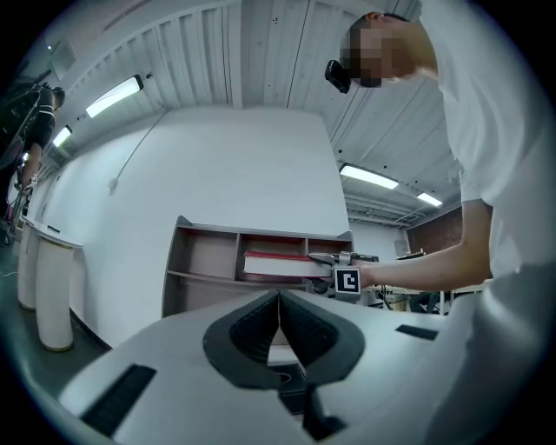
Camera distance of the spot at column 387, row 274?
Around 20.0 cm.
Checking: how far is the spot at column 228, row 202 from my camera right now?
Roughly 76.8 cm.
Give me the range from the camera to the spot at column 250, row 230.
About 70.8 cm from the camera.
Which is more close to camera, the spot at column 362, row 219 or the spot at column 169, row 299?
The spot at column 169, row 299 is nearer the lens.
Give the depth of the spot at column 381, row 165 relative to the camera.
Around 191.9 cm.
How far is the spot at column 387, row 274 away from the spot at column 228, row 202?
roughly 80.0 cm
